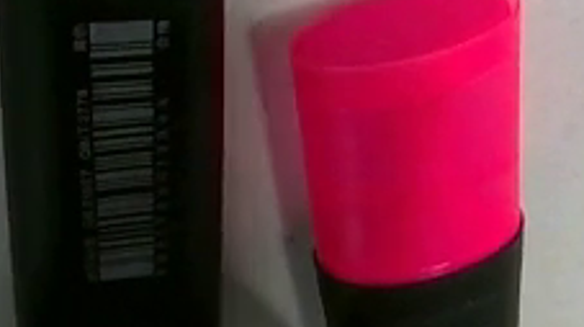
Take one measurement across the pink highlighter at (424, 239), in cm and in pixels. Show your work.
Physical size ≈ 2.7 cm
Edge pixels: (314, 241), (520, 238)
Size in the image = √((520 − 314)² + (241 − 238)²) = 206 px
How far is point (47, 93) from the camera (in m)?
0.107
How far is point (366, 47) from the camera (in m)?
0.110
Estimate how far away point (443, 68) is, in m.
0.108
